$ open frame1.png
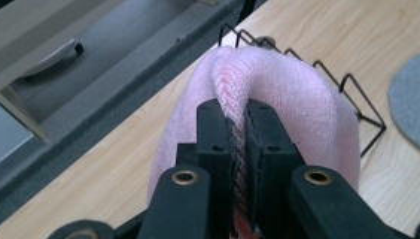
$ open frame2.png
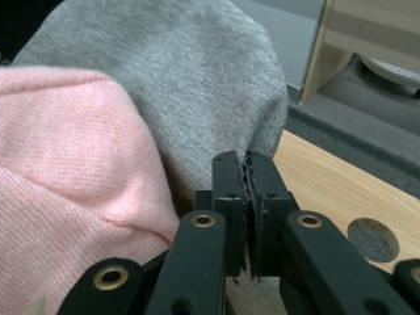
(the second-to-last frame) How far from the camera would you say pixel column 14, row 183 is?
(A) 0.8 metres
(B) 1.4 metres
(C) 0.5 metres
B
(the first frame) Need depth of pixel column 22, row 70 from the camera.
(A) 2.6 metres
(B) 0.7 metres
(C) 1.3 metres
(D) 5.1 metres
C
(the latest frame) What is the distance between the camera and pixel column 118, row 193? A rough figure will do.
0.1 metres
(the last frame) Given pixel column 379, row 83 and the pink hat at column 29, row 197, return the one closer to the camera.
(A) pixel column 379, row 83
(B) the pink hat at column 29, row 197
B
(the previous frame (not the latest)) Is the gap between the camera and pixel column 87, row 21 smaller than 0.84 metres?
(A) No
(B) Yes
A
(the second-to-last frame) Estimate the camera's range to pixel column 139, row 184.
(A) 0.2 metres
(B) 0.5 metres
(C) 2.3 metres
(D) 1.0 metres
B
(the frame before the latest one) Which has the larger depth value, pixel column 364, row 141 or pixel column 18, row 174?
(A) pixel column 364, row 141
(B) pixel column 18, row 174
B
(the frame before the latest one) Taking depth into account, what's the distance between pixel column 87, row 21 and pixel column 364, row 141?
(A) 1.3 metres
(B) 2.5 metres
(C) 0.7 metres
A
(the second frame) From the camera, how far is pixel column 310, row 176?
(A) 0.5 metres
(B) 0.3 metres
B
